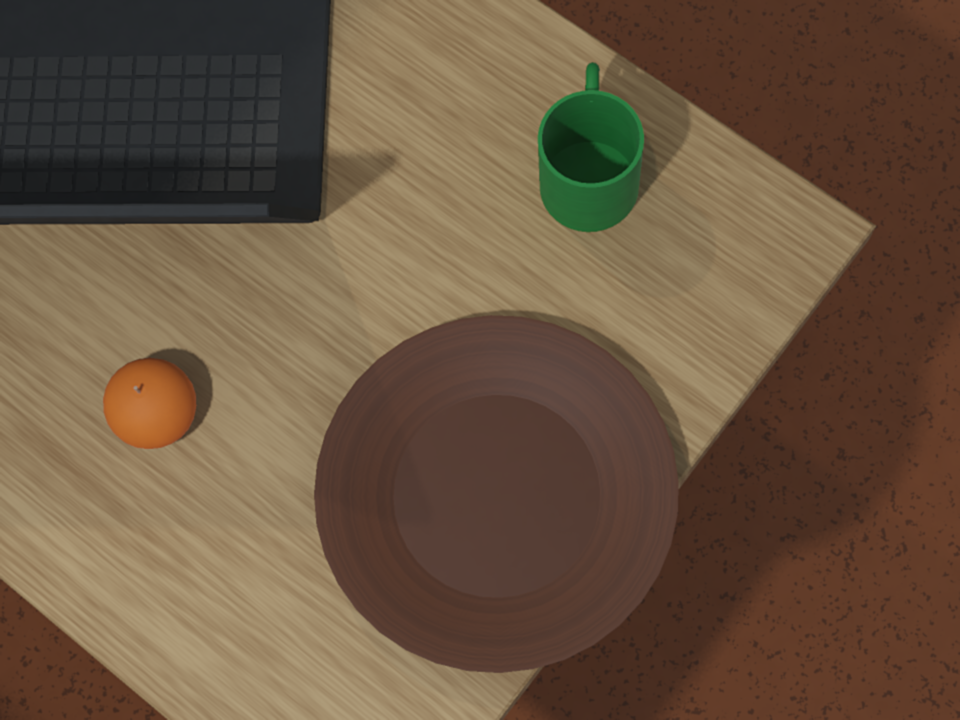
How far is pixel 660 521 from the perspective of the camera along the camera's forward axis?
1.102 meters

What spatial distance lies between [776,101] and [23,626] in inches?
42.29

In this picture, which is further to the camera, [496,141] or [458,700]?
[496,141]

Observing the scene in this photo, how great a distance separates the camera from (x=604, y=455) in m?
1.132

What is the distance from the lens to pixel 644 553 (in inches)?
43.22

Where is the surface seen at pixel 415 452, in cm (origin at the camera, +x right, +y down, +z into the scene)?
(-4.5, 6.5, 114.2)

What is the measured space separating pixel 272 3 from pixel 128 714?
0.890 meters

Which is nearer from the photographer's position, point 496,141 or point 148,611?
point 148,611

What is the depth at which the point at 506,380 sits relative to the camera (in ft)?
3.774

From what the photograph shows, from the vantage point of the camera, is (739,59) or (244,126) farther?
(739,59)

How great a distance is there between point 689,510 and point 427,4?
777mm

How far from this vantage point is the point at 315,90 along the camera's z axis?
1219 mm

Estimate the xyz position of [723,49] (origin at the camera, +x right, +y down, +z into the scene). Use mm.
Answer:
(298, -380, 1989)

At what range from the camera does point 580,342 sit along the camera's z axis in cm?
113.9

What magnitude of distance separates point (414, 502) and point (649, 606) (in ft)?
2.380

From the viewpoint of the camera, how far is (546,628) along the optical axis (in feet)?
3.579

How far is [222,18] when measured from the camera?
1.241m
